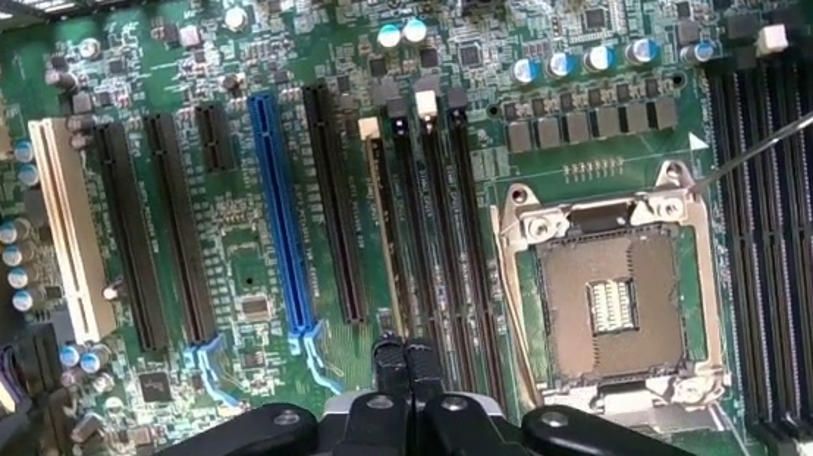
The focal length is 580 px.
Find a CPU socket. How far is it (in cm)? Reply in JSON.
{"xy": [612, 302], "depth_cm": 21.5}
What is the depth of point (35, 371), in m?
0.219
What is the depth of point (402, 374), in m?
0.135
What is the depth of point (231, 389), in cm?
23.2
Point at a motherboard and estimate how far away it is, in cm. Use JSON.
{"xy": [254, 100], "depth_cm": 21.0}
